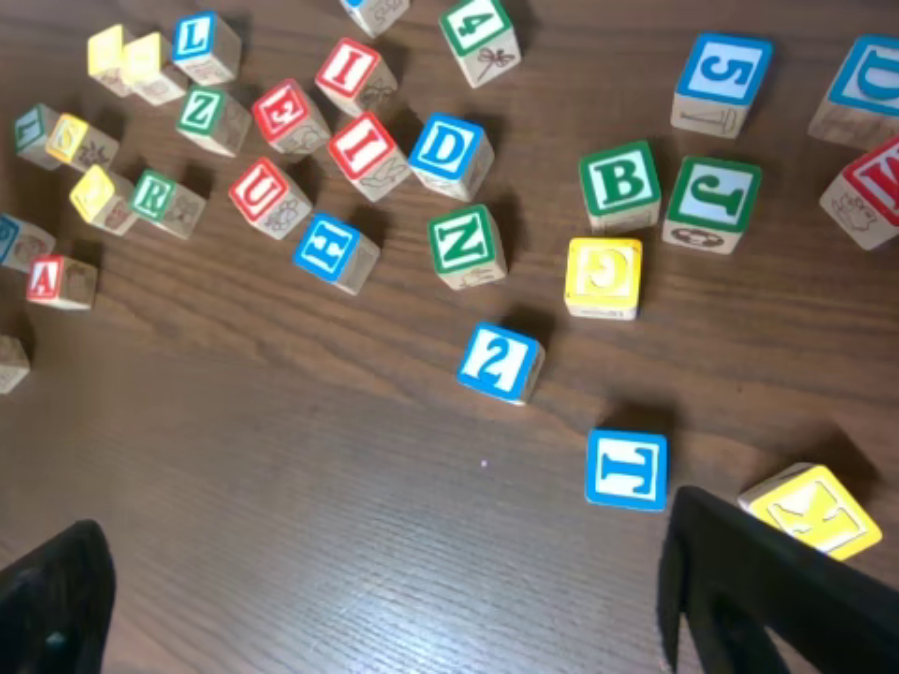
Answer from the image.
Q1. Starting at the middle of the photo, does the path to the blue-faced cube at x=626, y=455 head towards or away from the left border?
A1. away from

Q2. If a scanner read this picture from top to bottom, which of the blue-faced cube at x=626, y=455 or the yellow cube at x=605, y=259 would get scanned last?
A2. the blue-faced cube

